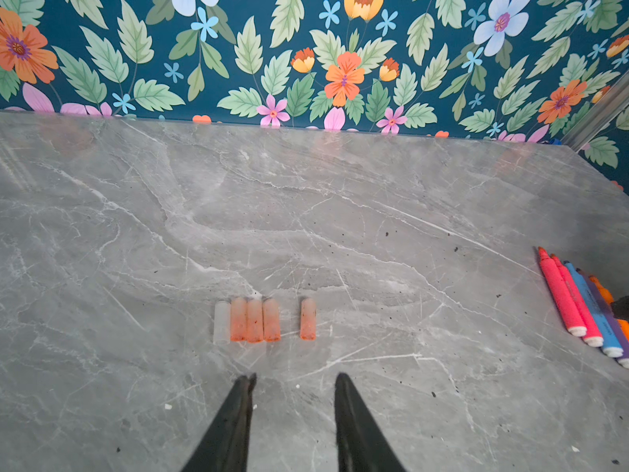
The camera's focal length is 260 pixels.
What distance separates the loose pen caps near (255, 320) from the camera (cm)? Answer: ~24.8 cm
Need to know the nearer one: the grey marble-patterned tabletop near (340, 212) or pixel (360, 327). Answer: Pixel (360, 327)
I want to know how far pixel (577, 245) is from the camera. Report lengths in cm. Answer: ~44.0 cm
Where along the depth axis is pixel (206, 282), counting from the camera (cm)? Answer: ~27.3 cm
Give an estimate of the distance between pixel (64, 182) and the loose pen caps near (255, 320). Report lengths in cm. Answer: ~30.5 cm
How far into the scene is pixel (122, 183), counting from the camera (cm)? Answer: ~33.0 cm
